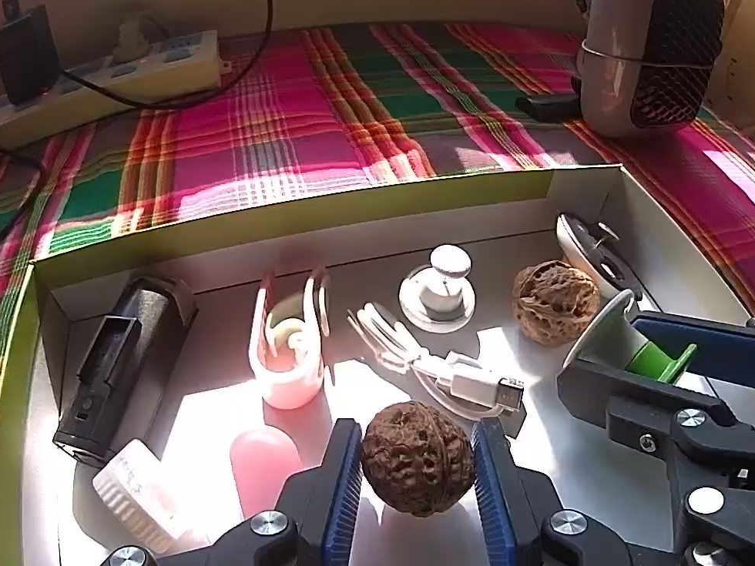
The dark brown walnut at pixel [417, 455] less wide than 50 millimeters? (yes/no) -> Yes
